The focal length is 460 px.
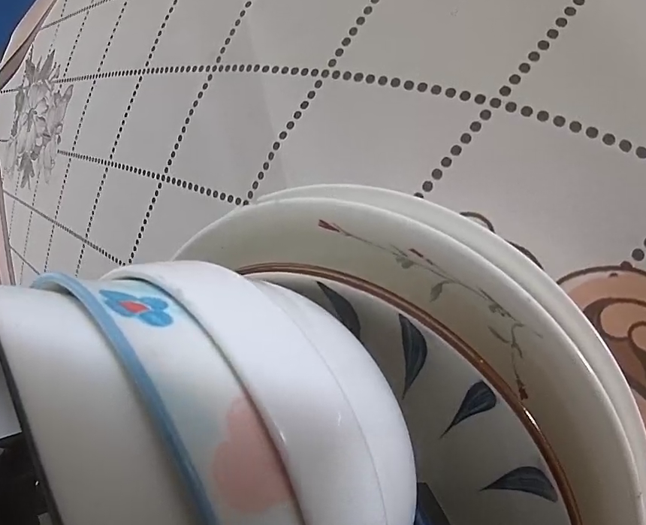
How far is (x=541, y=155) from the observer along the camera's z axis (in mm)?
118

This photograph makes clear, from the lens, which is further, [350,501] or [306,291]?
[306,291]

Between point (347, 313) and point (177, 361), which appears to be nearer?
point (177, 361)

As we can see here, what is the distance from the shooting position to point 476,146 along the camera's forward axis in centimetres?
13.0

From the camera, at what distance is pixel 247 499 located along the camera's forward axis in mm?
61

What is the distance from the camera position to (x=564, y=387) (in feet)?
0.262

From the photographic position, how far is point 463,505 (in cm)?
10.5

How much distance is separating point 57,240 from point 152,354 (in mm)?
317

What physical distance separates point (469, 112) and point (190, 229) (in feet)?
0.451

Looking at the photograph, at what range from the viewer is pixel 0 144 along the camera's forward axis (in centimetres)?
41.9

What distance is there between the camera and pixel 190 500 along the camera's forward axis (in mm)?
56

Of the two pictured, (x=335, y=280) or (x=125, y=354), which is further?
(x=335, y=280)

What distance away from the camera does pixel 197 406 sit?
0.211 feet

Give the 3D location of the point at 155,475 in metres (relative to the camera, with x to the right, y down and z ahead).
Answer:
(-0.023, 0.028, 0.055)

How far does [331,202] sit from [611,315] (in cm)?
8.0

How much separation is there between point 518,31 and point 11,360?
0.478 ft

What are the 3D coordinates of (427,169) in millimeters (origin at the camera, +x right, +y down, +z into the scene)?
(32, -30, 140)

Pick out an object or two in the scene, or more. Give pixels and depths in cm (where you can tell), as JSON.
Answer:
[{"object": "blue box", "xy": [12, 4]}, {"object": "top plate", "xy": [508, 455], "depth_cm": 9.5}]
